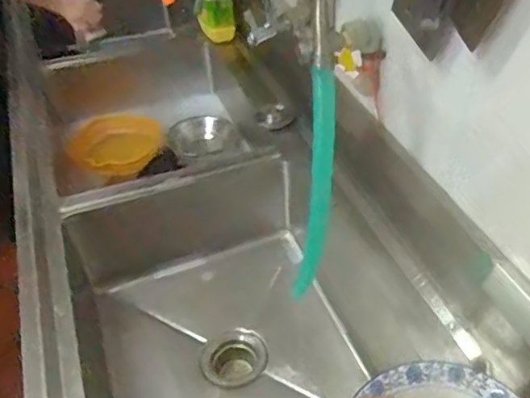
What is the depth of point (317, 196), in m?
0.62
